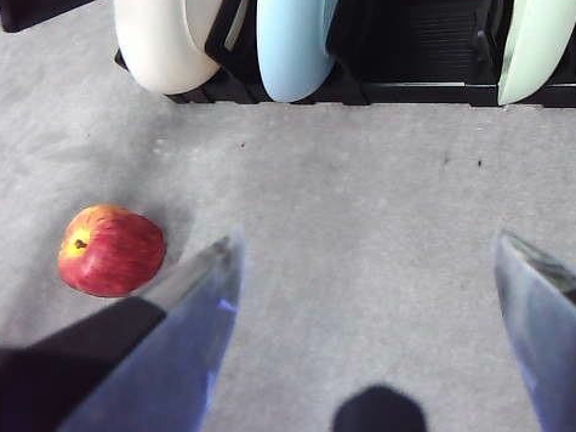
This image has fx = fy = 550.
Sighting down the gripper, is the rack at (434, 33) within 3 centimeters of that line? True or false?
false

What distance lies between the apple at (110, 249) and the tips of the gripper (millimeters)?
342 millimeters from the fingertips.

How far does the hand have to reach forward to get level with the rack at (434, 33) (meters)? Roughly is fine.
0.32 meters along the approach axis.

